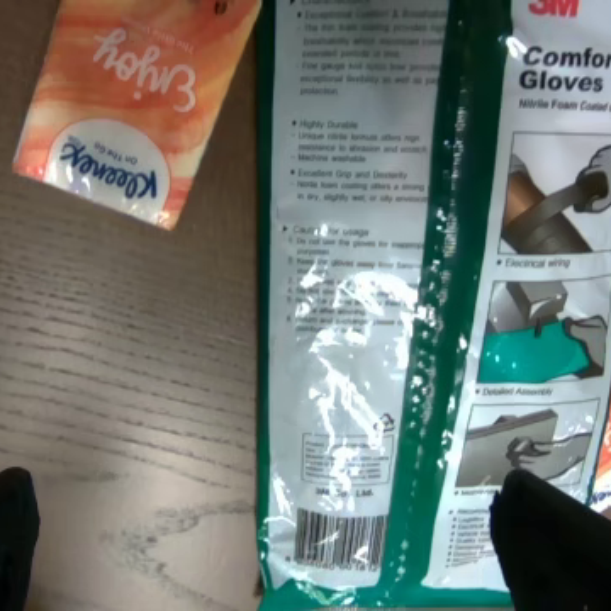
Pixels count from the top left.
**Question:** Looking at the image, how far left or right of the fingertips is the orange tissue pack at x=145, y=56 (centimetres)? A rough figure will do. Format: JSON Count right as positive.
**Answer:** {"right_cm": -3}

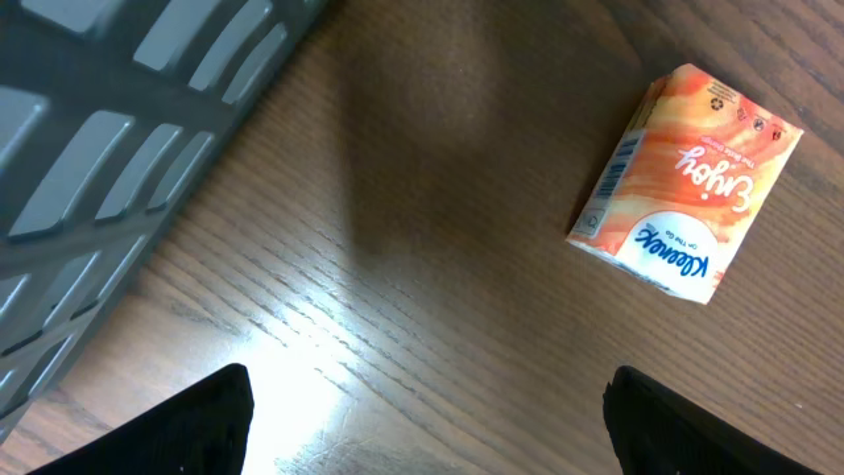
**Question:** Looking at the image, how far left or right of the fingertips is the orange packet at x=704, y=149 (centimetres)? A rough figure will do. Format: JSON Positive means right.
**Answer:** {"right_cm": 10}

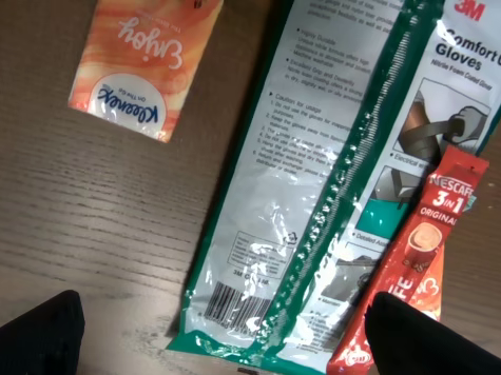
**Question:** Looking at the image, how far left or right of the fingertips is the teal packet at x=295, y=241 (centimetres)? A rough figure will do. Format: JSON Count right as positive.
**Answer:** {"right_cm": 4}

